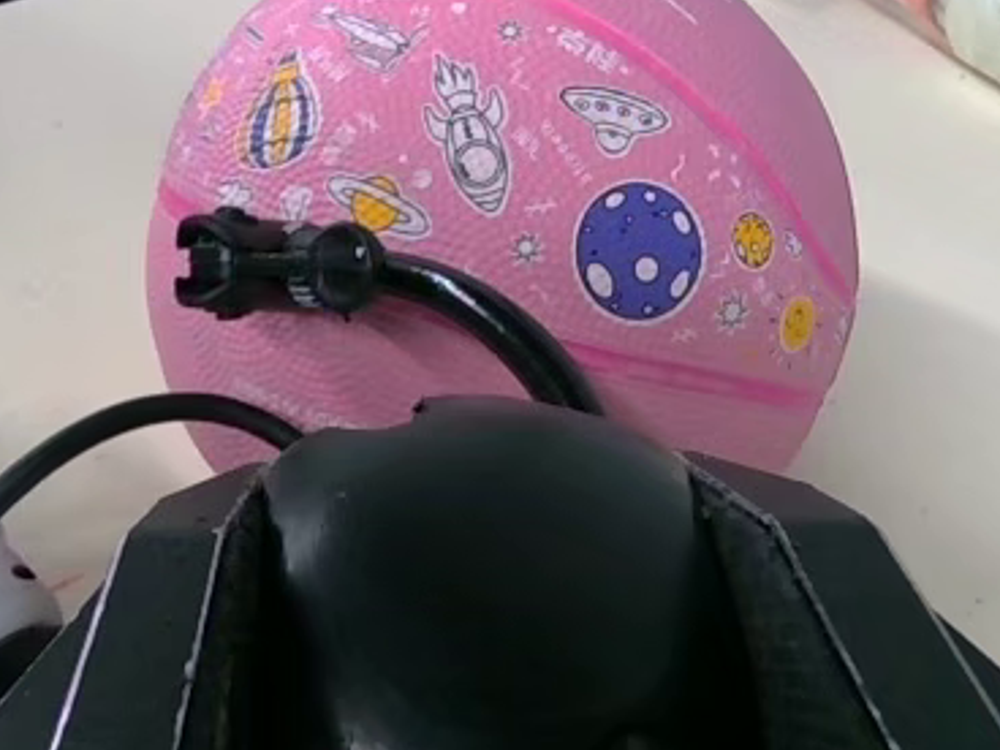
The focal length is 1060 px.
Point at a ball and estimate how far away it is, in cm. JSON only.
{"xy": [539, 99], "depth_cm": 20.8}
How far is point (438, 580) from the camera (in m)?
0.07
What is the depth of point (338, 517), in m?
0.08
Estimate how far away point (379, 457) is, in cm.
8.3
